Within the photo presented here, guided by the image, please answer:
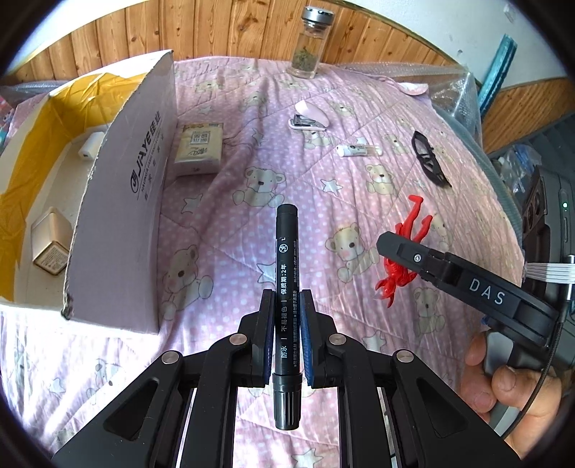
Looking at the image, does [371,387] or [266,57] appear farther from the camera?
[266,57]

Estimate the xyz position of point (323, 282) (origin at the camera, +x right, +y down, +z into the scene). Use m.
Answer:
(0.037, 0.042, 0.207)

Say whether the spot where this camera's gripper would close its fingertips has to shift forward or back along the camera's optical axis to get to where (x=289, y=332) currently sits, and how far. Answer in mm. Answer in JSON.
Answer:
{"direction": "back", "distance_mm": 24}

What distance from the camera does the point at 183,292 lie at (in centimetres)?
17.7

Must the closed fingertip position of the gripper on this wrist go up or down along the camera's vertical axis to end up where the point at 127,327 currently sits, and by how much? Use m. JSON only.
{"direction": "down", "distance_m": 0.019}

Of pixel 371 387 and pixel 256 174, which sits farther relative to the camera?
pixel 256 174

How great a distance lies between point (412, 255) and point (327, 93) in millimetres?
418

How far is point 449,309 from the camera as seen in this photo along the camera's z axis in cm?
21.7

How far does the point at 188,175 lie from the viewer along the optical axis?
23.4cm

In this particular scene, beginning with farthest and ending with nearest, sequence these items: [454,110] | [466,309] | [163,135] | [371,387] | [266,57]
[454,110], [266,57], [466,309], [163,135], [371,387]

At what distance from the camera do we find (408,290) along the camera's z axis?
21.8 cm

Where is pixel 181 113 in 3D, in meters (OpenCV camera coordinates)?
(-0.165, -0.199, 0.286)

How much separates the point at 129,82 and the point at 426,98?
0.859 metres

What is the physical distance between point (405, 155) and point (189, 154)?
1.149 feet

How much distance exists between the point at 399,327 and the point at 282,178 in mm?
214

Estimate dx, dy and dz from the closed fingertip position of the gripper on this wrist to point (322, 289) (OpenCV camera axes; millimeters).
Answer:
(36, 13, 73)

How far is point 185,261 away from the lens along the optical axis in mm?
184

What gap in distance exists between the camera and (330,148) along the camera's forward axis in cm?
30.0

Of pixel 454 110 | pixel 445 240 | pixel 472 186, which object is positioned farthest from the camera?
pixel 454 110

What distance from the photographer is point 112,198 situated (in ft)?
0.329

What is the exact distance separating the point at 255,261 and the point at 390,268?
0.119m

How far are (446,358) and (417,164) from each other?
321 millimetres

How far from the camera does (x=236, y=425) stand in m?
0.133

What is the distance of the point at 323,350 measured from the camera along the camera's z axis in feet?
0.244

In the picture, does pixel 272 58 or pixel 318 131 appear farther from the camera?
pixel 272 58

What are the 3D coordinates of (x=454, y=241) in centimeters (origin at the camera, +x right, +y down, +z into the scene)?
(26.5, 0.5, 27.1)

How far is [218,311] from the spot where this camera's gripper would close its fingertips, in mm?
79
